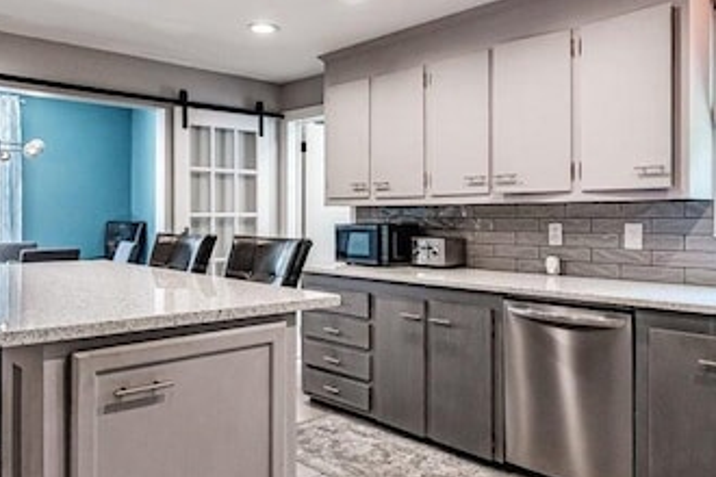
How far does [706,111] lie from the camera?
2.81 meters

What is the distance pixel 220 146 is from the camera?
502cm

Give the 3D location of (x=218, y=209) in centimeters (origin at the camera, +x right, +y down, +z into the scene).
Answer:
(-111, -24, 503)

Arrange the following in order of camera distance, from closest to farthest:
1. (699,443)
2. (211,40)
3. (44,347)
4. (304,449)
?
(44,347) < (699,443) < (304,449) < (211,40)

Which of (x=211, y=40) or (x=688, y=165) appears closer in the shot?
(x=688, y=165)

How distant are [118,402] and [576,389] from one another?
6.34 ft

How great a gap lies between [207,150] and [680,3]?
340cm

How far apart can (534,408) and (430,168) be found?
152cm

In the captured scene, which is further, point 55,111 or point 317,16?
point 55,111

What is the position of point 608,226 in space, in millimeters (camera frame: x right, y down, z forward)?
(1293, -66, 3294)

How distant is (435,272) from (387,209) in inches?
37.8

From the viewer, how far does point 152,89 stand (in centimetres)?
460

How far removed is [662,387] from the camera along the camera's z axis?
2.44 metres

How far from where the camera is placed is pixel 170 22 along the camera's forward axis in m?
3.74

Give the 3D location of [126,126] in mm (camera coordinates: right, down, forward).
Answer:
(-2547, -1239, 6969)

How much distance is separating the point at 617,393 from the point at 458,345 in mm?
799

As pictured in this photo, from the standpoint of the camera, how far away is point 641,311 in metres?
2.50

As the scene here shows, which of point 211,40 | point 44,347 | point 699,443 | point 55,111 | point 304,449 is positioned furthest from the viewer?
point 55,111

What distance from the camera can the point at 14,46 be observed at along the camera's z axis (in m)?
3.92

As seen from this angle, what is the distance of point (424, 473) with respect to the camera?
3.01m

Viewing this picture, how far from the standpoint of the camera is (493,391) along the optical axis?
303cm

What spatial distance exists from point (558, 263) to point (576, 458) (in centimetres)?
108

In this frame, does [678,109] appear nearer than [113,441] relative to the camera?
No
